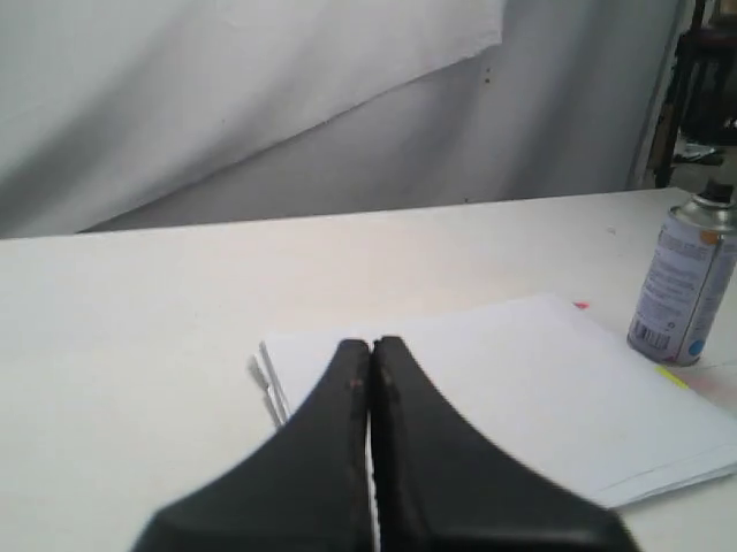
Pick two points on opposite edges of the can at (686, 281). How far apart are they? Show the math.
Physical size ≈ 16.0 cm
Opposite edges: (661, 361), (718, 183)
Size in pixels = √((718 - 661)² + (361 - 183)²) = 187 px
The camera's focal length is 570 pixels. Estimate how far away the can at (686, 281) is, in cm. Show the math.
Distance = focal length × physical size / size in pixels = 570 × 16.0 / 187 = 48.8 cm
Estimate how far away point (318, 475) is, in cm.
6.6
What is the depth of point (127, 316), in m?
0.507
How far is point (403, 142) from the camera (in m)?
1.067
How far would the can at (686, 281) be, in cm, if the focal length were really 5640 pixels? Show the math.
Distance = focal length × physical size / size in pixels = 5640 × 16.0 / 187 = 482.6 cm
